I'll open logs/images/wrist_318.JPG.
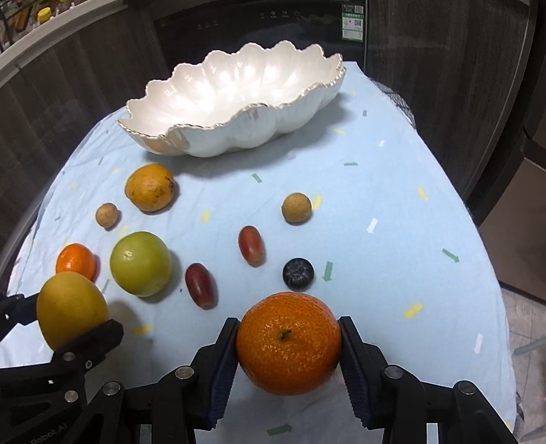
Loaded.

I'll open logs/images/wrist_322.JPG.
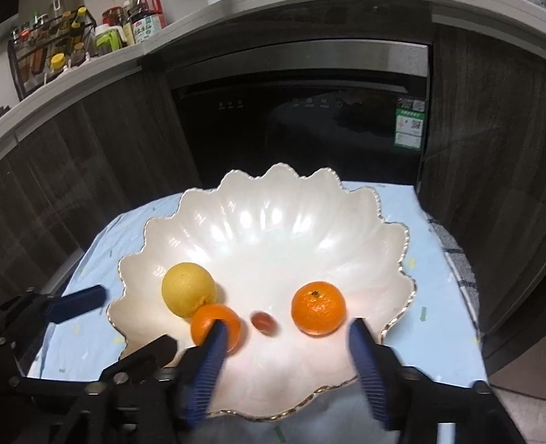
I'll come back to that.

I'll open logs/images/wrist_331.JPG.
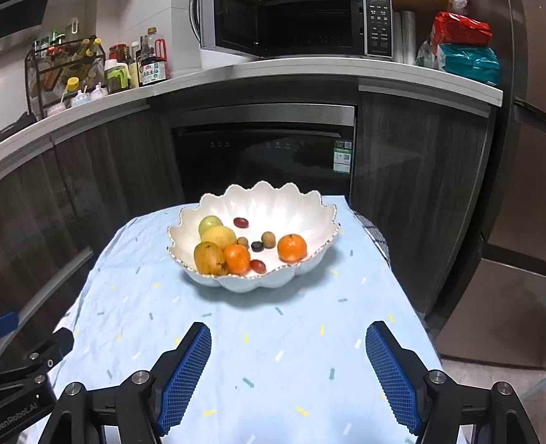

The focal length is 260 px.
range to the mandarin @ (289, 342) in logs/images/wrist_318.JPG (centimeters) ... 8.7
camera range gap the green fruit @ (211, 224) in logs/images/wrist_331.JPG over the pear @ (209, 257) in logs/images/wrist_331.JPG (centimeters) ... 9.8
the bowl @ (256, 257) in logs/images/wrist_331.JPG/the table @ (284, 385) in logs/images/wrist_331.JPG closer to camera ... table
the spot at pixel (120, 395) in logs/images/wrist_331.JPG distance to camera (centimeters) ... 5.8
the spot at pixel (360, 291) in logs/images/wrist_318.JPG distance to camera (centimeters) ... 15.9
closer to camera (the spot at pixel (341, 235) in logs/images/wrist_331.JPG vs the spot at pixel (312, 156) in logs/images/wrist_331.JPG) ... spot at pixel (341, 235) in logs/images/wrist_331.JPG
